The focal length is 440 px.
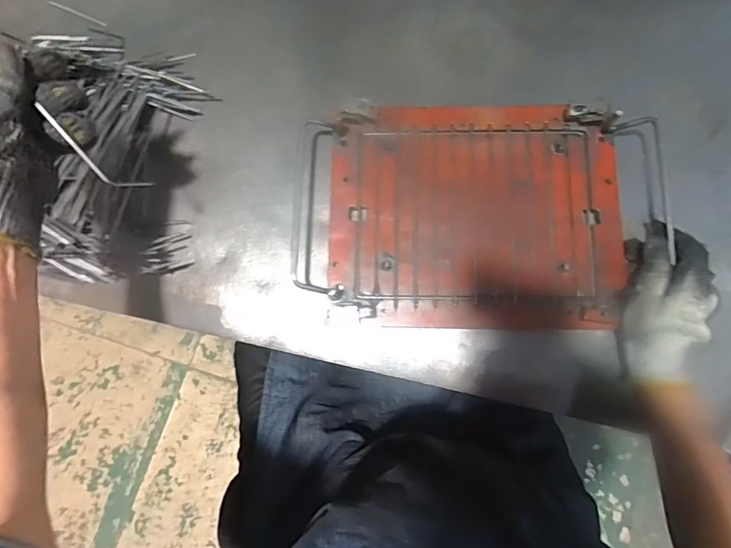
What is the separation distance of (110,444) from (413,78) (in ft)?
3.768

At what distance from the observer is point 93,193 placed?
0.473 meters

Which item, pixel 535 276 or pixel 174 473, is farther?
pixel 174 473

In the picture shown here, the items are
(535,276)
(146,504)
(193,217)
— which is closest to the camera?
(535,276)

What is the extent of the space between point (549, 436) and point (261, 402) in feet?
1.207

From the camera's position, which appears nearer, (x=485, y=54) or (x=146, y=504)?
(x=485, y=54)

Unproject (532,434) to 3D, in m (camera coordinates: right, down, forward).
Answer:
(0.202, 0.194, 0.519)

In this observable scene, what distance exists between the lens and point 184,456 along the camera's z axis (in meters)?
1.123

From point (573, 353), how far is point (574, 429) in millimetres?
733

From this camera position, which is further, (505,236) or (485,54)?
(485,54)

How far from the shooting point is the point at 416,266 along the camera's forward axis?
0.450 metres

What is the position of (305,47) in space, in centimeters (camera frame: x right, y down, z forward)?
(-7.1, -27.3, 53.3)

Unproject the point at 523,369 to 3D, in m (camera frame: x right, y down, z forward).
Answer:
(0.161, 0.097, 0.439)

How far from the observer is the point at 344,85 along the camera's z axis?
0.518 m

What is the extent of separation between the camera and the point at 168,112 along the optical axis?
19.97 inches

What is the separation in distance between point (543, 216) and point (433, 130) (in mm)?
149

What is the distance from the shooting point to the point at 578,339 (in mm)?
426

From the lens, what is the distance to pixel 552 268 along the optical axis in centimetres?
43.4

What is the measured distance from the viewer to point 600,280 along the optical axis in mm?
433

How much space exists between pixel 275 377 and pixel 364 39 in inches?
17.61

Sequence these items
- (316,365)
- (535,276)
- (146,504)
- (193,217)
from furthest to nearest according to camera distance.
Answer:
1. (146,504)
2. (316,365)
3. (193,217)
4. (535,276)

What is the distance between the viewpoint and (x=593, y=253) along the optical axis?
438 millimetres

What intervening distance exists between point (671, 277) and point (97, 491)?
1305 mm
